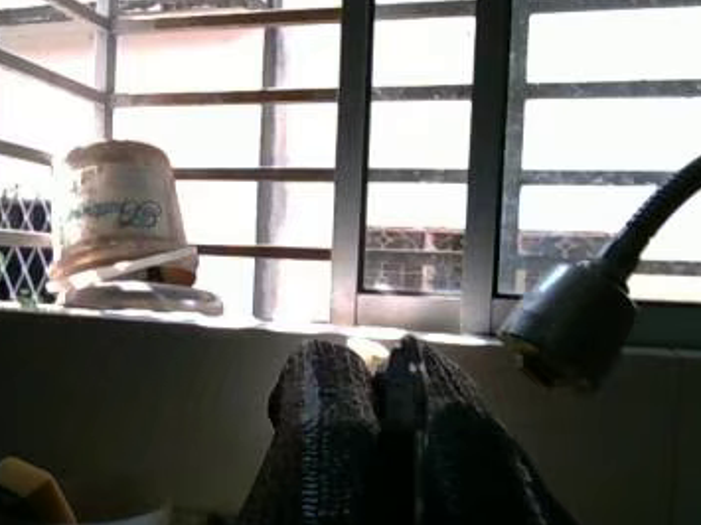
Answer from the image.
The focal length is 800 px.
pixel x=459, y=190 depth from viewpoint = 70.3 cm
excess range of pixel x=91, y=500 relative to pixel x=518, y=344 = 30.9 cm
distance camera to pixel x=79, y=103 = 101.4 cm
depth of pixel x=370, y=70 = 72.8 cm
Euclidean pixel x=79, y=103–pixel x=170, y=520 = 59.5 cm
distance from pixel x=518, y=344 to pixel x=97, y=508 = 46.4 cm
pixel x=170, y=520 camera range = 63.3 cm
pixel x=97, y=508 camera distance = 67.3 cm
